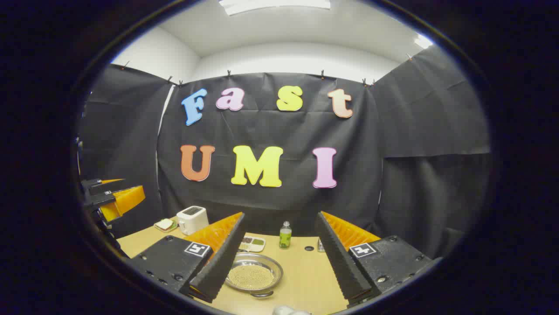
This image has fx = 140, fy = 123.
The camera is separated from the divided dish @ (253, 243) by 669 millimetres.
The camera is separated from the green bottle @ (284, 235) by 628 millimetres.
The camera is separated from the surface at (303, 247) by 664 millimetres.
The camera is separated from the white toaster @ (192, 219) by 614 millimetres.
The camera is separated from the surface at (305, 56) by 1050 millimetres.
